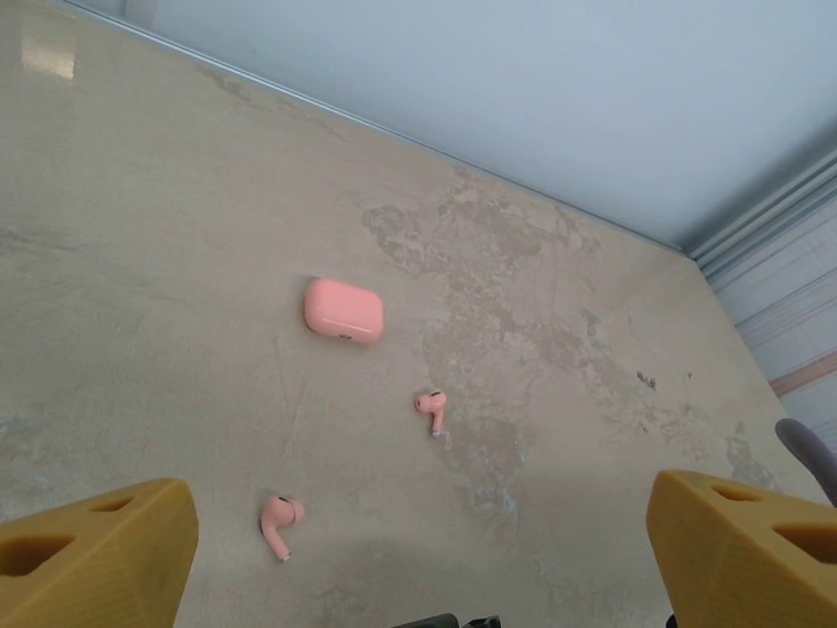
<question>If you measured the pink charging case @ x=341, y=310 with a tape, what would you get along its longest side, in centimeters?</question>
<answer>Approximately 5.8 centimeters.</answer>
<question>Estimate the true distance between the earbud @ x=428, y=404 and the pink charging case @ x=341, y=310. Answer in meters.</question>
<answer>Approximately 0.092 meters.</answer>
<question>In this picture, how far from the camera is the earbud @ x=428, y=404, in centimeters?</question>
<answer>Approximately 36.9 centimeters.</answer>
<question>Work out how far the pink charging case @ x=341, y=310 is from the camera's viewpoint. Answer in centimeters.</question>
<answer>Approximately 36.3 centimeters.</answer>
